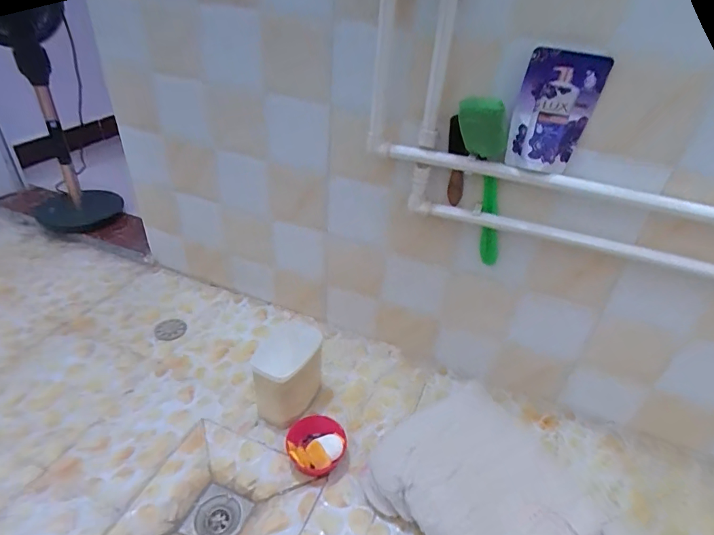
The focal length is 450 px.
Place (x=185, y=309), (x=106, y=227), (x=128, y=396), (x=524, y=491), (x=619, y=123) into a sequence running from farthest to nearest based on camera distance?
(x=106, y=227) > (x=185, y=309) > (x=128, y=396) > (x=524, y=491) > (x=619, y=123)

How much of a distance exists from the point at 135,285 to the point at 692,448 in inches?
56.00

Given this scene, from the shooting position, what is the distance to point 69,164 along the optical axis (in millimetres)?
1320

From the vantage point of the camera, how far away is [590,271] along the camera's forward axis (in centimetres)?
82.4

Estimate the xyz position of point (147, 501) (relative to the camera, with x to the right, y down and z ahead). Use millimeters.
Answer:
(-372, 416, 793)

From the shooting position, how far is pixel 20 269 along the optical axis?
124.3 cm

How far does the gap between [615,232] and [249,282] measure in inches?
33.44

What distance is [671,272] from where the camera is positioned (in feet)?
2.47

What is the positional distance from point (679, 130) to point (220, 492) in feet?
3.16

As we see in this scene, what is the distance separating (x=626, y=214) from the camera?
755 millimetres

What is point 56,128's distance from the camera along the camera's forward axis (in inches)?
50.06

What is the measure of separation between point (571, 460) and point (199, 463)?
2.440 ft

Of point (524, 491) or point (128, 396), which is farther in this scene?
point (128, 396)

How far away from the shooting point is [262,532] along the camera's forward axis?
0.76 metres

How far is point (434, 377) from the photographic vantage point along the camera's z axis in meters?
1.04

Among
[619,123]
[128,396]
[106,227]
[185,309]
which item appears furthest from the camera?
[106,227]

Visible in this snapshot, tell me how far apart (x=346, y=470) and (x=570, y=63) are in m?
0.79

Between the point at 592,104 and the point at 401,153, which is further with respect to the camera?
the point at 401,153

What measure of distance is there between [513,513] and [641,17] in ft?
2.48

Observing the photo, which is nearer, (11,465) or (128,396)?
(11,465)

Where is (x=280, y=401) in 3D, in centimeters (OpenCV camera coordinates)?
(-15.2, 26.7, 88.9)

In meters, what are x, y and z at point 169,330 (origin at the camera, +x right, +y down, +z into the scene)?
(-0.463, 0.155, 1.103)

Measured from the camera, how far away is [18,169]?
1455 millimetres
